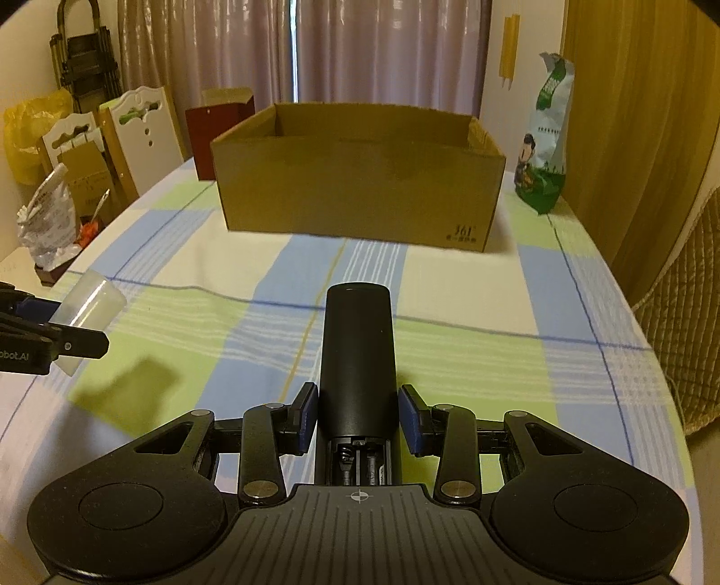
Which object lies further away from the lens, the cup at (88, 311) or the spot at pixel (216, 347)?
the spot at pixel (216, 347)
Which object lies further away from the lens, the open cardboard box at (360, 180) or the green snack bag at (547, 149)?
the green snack bag
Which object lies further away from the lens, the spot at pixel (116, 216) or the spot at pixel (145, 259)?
the spot at pixel (116, 216)
